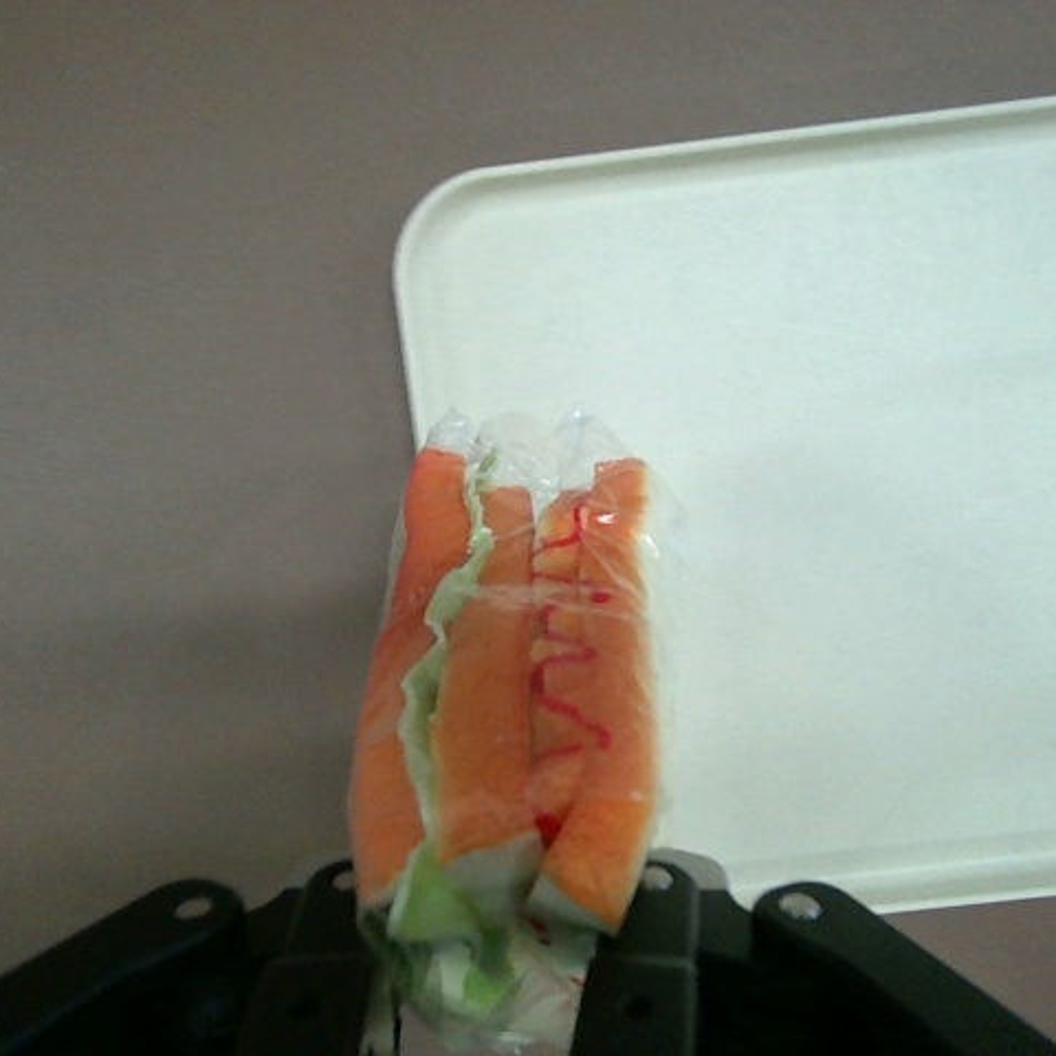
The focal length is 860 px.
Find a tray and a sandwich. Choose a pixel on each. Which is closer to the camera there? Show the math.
Tray: pixel (936, 485), depth ≈ 29.4 cm
Sandwich: pixel (522, 705), depth ≈ 11.7 cm
Compare the depths: 11.7 < 29.4
Closer: sandwich
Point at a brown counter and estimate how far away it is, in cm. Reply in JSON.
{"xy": [122, 438], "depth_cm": 29.8}
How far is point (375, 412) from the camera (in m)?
0.295
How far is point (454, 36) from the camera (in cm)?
28.1
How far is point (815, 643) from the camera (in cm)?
30.0
